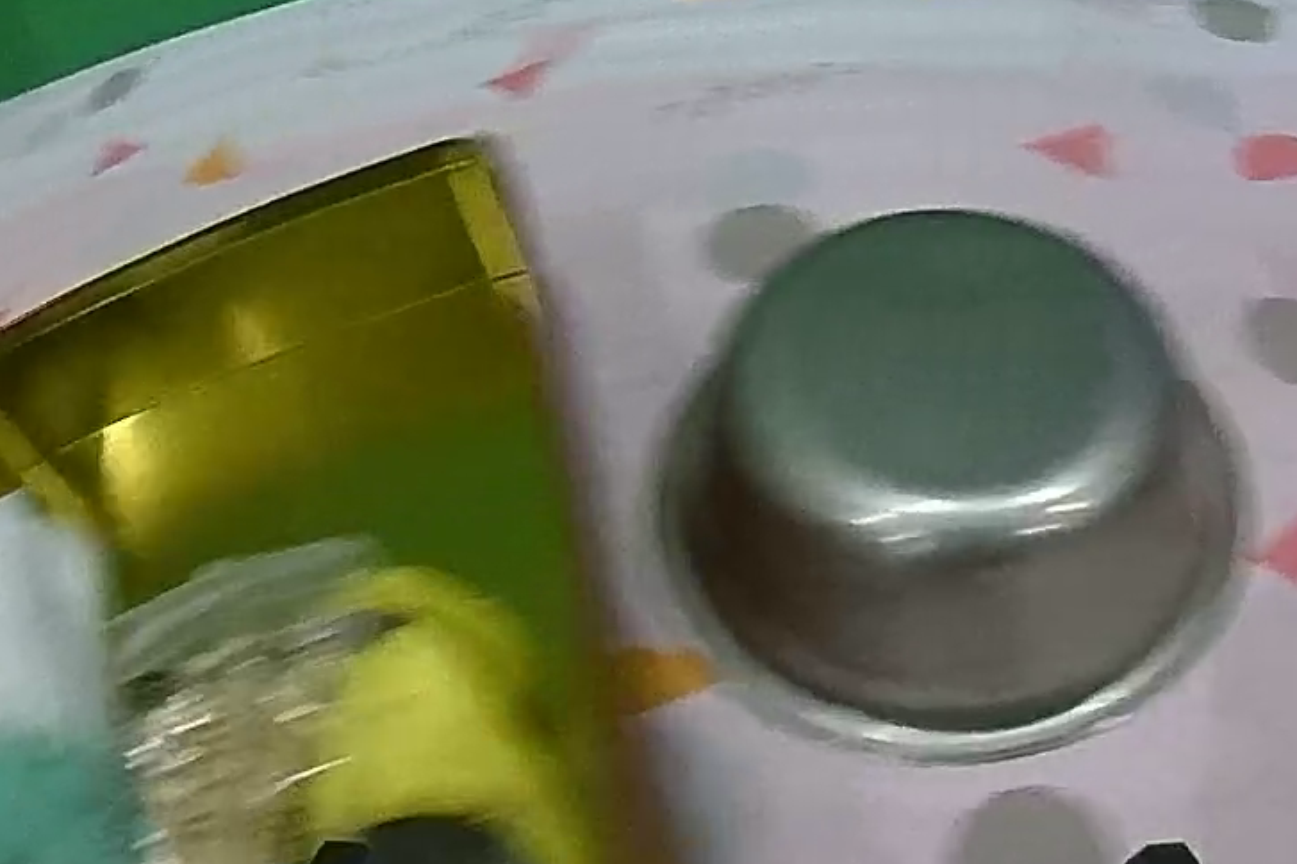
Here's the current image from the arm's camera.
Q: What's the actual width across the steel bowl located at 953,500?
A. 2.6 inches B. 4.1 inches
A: B. 4.1 inches
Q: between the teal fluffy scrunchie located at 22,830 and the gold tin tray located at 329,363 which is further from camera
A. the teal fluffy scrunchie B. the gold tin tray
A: B. the gold tin tray
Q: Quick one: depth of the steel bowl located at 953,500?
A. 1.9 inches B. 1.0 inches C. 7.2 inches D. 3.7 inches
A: C. 7.2 inches
